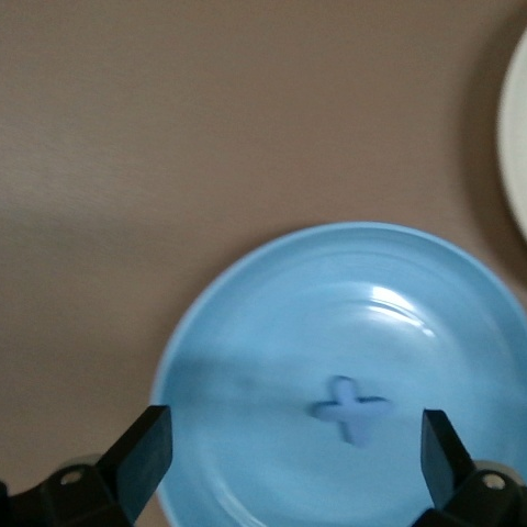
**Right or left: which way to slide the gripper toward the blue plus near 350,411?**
Right

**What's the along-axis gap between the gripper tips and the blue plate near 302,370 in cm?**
5.8 cm

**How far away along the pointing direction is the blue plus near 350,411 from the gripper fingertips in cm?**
5.4 cm

